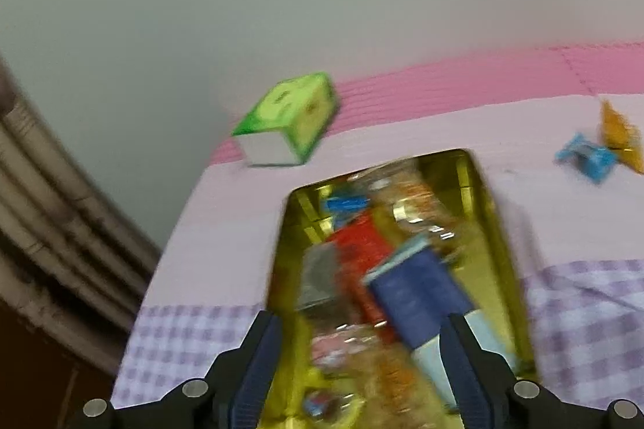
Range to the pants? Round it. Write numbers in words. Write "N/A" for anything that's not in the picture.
N/A

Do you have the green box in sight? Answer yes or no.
yes

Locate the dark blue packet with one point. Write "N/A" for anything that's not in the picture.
(416, 292)

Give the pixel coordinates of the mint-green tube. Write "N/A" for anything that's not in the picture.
N/A

